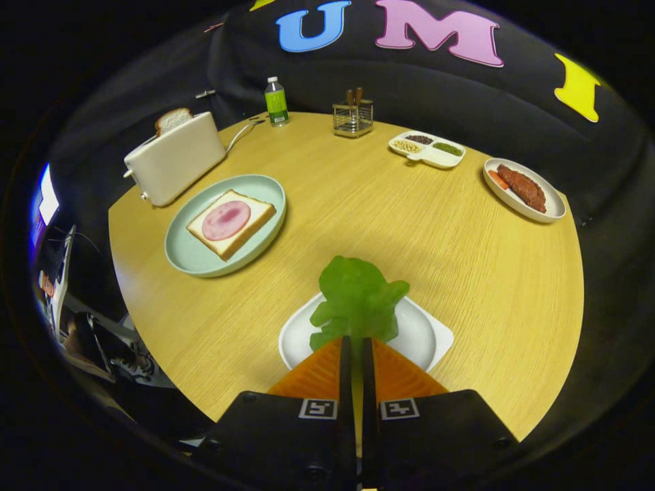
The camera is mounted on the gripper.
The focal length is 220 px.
the pale green plate seen at x=190, y=256 or the white tray seen at x=426, y=337 in front:
white tray
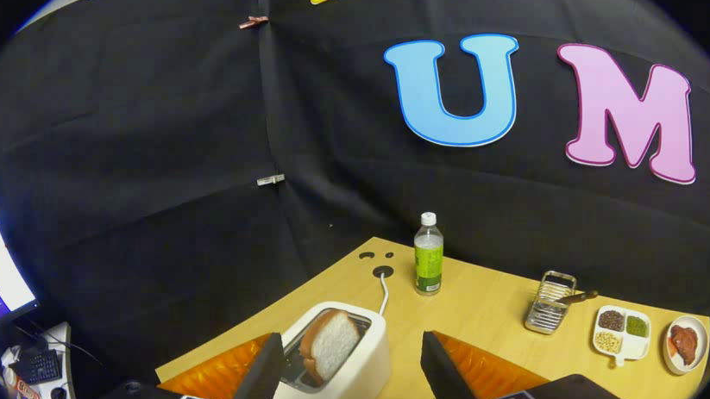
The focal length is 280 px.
point x=171, y=100 or point x=471, y=90 in front:
point x=471, y=90
